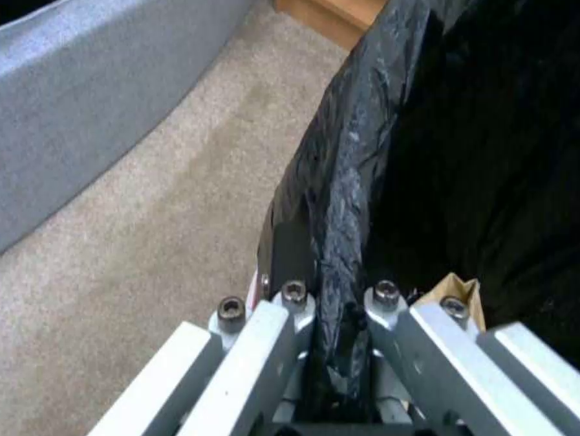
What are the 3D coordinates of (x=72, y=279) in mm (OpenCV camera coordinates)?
(-287, 61, 413)

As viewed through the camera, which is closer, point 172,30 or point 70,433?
point 70,433

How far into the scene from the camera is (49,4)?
0.350 metres

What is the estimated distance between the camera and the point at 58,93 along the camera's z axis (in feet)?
1.218

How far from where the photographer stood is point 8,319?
0.381 m

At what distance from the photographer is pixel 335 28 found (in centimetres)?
69.6

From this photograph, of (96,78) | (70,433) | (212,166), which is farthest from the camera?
(212,166)

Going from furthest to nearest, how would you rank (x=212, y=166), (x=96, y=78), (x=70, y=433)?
(x=212, y=166), (x=96, y=78), (x=70, y=433)

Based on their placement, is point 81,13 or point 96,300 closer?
point 81,13

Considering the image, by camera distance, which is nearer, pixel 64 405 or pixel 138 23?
pixel 64 405

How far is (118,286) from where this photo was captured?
0.419m

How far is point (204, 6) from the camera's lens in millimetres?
527

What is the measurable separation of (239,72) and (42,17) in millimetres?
336

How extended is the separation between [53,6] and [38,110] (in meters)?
0.090

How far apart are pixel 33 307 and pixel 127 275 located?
0.357ft

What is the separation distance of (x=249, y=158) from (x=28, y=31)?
305 millimetres

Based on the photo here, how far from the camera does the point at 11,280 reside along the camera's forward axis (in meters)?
0.401

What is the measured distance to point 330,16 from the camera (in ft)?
2.255

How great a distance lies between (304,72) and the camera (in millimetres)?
661

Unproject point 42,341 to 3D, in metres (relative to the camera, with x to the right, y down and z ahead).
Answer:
(-0.298, 0.112, 0.377)

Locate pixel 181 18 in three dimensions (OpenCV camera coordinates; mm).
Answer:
(-168, -232, 486)

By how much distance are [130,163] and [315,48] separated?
1.404 ft

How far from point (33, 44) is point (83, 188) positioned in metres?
0.171
